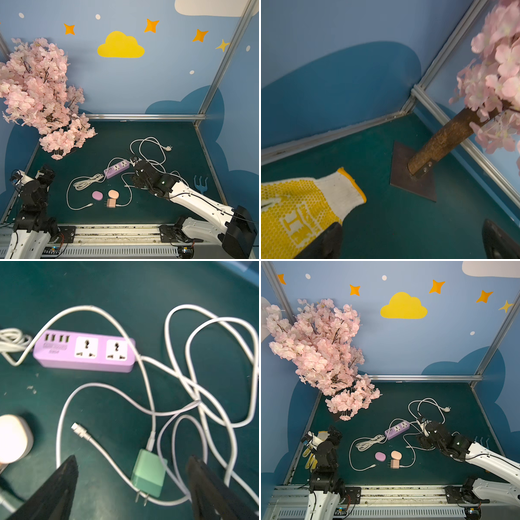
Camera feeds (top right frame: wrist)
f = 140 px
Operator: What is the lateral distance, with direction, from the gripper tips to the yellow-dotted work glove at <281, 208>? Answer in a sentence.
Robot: The arm's lateral step to align the jaws with the yellow-dotted work glove at <281, 208> is 16.8 centimeters left.
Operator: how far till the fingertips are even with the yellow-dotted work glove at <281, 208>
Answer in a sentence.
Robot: The along-axis distance from the fingertips to the yellow-dotted work glove at <281, 208> works out to 6.7 centimeters.
